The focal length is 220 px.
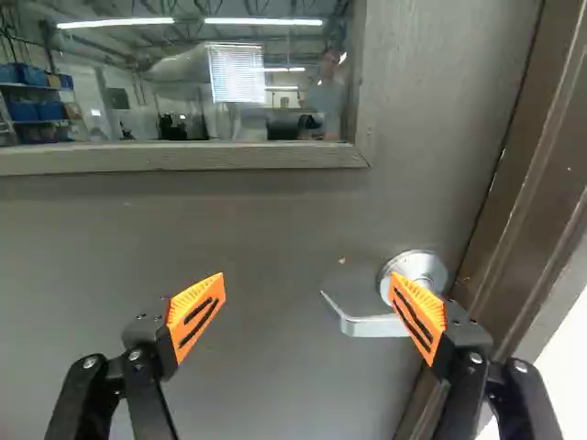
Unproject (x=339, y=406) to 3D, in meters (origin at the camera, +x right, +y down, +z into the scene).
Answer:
(0.070, 0.332, 0.404)

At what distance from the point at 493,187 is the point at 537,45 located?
5.25 inches

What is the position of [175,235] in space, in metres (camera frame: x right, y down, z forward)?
(-0.137, 0.007, 0.237)

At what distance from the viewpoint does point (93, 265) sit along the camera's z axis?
0.248m

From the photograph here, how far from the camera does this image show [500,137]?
22.4 cm

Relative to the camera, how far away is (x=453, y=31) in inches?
7.39

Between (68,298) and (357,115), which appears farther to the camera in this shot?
(68,298)

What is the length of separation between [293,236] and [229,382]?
0.938ft

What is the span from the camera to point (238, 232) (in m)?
0.239

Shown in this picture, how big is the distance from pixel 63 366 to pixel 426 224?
1.793 ft

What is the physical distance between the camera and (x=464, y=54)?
19.6cm

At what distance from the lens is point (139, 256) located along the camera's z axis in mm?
246

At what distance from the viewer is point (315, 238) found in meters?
0.249

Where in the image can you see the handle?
(371,325)

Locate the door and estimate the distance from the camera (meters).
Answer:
(275, 229), 0.240 meters

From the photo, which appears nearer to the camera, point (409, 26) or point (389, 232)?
point (409, 26)

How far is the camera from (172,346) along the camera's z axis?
0.387 ft

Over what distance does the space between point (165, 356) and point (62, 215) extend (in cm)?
22.5
